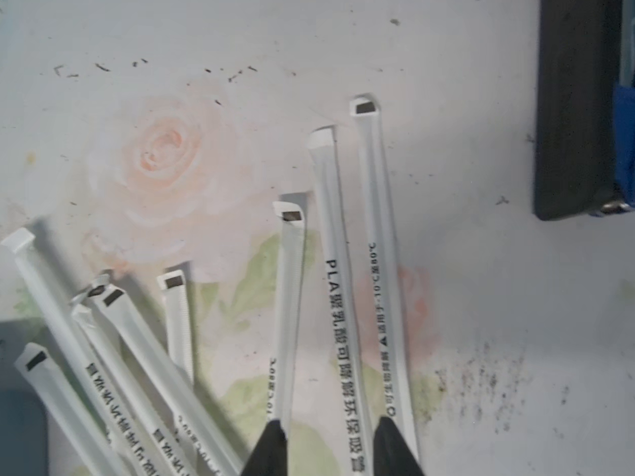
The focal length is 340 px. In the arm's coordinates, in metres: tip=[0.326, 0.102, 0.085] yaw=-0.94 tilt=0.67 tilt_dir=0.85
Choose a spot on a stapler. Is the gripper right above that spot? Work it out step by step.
Stapler: pixel (594, 79)
Where the gripper would land: (349, 377)
Offset right in the picture ≈ 0.108 m
Offset up in the picture ≈ 0.121 m
Picture right, in the arm's axes = (cos(yaw), sin(yaw)) = (cos(-0.94), sin(-0.94)) = (0.590, -0.808)
Picture up, in the arm's axes = (-sin(yaw), cos(yaw)) = (0.808, 0.590)
Move = offset right × picture right + offset up × picture up = 0.108 × (0.590, -0.808) + 0.121 × (0.808, 0.590) = (0.161, -0.016) m
New position = tip + move = (0.326, 0.102) + (0.161, -0.016) = (0.487, 0.086) m
Distance to move = √(0.161² + (-0.016)²) = 0.162 m
Lined up (within 0.02 m)? 0.162 ≥ 0.02, so no
